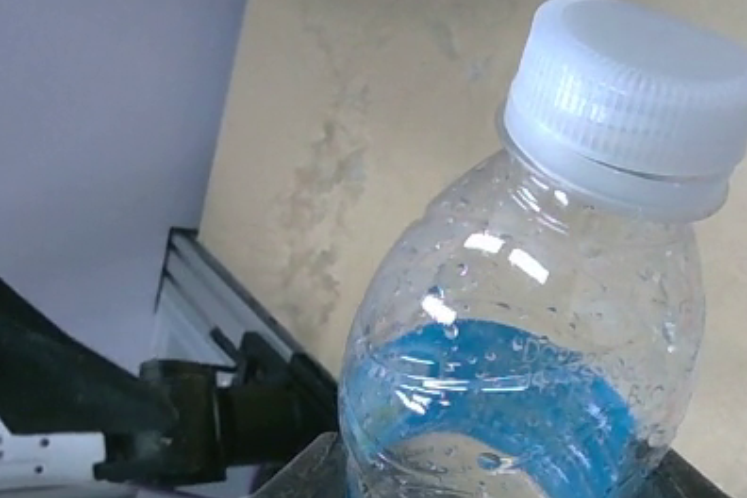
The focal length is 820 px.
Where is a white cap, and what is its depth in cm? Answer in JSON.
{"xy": [634, 97], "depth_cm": 9.0}
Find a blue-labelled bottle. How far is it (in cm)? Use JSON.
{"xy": [531, 319], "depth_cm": 11.3}
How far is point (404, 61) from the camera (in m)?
0.555
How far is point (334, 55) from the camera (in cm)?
61.7
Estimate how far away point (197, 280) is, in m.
0.790
